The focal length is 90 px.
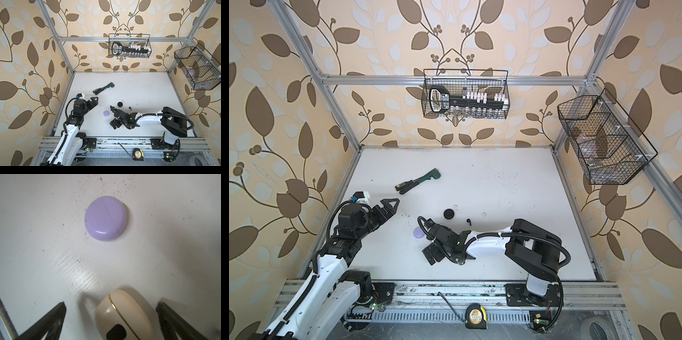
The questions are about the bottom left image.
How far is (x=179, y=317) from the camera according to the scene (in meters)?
0.073

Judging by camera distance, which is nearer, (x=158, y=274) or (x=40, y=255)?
(x=158, y=274)

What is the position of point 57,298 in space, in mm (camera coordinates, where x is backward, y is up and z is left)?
(-121, -49, 68)

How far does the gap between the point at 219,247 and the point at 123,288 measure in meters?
0.107

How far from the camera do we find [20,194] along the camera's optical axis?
151 mm

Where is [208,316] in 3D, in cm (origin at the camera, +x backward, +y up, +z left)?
(-9.1, -5.4, -9.5)

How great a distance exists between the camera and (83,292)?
0.379 feet

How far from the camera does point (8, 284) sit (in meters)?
0.136

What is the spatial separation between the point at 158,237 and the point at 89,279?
0.095 meters

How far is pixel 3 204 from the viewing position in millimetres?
156

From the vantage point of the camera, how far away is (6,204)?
154 mm

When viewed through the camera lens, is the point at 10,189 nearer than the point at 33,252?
No

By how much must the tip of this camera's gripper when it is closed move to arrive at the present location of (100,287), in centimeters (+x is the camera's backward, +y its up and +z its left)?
(-1.7, 1.4, 1.2)

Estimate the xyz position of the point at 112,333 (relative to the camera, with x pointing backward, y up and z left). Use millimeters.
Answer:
(-86, -64, -2)

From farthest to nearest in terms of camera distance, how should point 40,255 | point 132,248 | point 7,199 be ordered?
point 7,199 → point 40,255 → point 132,248

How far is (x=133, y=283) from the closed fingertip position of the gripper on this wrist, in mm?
34

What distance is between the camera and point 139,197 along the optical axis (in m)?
0.115

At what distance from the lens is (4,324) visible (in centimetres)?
13.0

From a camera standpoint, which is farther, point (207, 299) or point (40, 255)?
point (40, 255)

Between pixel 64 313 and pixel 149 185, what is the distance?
168 millimetres

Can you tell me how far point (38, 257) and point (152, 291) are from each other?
6.07 inches

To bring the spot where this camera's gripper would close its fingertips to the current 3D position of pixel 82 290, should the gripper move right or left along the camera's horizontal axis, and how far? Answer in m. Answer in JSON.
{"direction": "left", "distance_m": 0.034}

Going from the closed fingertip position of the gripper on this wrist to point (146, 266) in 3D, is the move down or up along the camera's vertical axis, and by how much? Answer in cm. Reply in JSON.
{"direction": "up", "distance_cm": 3.7}

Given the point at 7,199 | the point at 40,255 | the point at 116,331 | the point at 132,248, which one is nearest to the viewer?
the point at 116,331

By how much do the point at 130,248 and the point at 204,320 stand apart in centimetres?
9.7

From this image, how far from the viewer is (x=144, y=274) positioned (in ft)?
0.344

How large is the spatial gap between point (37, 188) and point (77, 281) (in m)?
0.154
